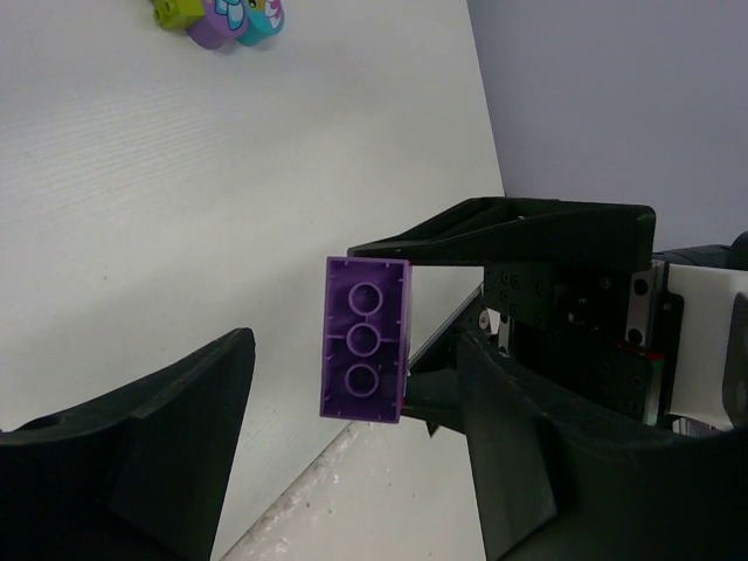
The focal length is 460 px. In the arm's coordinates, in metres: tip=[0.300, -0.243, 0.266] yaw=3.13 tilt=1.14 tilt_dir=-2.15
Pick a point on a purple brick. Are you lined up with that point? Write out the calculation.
Purple brick: at (367, 291)
Where the gripper would land if lowered straight down: (90, 308)
Offset right in the picture: about 0.025 m
Offset up in the picture: about 0.015 m
Picture right, in the arm's axes = (cos(yaw), sin(yaw)) = (cos(3.13), sin(3.13)) = (-1.000, 0.012)
Picture up, in the arm's axes = (-sin(yaw), cos(yaw)) = (-0.012, -1.000)
Move = offset right * picture right + offset up * picture up = 0.025 * (-1.000, 0.012) + 0.015 * (-0.012, -1.000) = (-0.025, -0.015) m
Target = tip + move = (0.300, -0.243) + (-0.025, -0.015) = (0.275, -0.258) m
Distance to move = sqrt((-0.025)^2 + (-0.015)^2) = 0.029 m
Lined up (within 0.02 m)? 0.029 >= 0.02, so no
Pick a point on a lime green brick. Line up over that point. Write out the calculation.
Lime green brick: at (180, 20)
Where the gripper would land if lowered straight down: (90, 308)
Offset right in the picture: about 0.048 m
Offset up in the picture: about 0.207 m
Picture right, in the arm's axes = (cos(yaw), sin(yaw)) = (cos(3.13), sin(3.13)) = (-1.000, 0.012)
Picture up, in the arm's axes = (-sin(yaw), cos(yaw)) = (-0.012, -1.000)
Move = offset right * picture right + offset up * picture up = 0.048 * (-1.000, 0.012) + 0.207 * (-0.012, -1.000) = (-0.050, -0.206) m
Target = tip + move = (0.300, -0.243) + (-0.050, -0.206) = (0.250, -0.449) m
Distance to move = sqrt((-0.050)^2 + (-0.206)^2) = 0.212 m
Lined up to begin with (within 0.02 m)? 0.212 >= 0.02, so no
